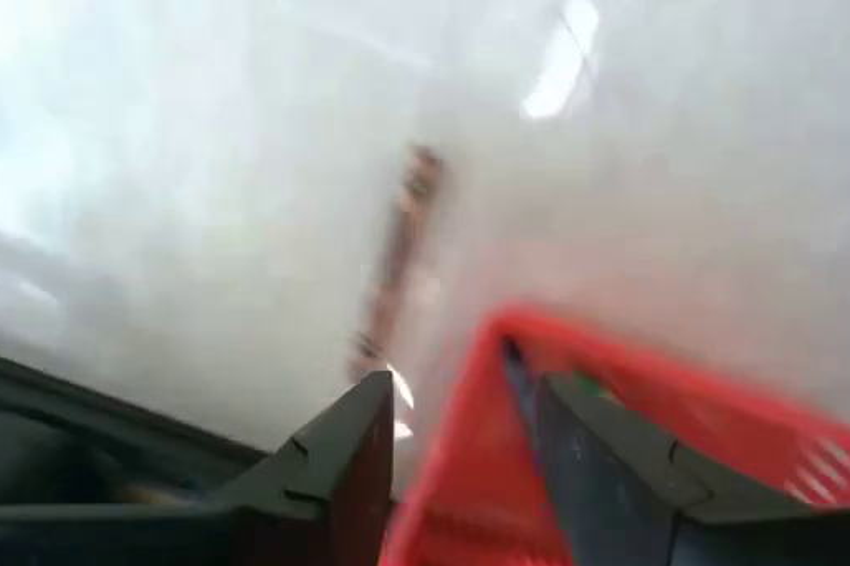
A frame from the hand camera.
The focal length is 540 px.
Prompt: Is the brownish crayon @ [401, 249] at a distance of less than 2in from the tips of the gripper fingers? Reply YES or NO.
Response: NO.

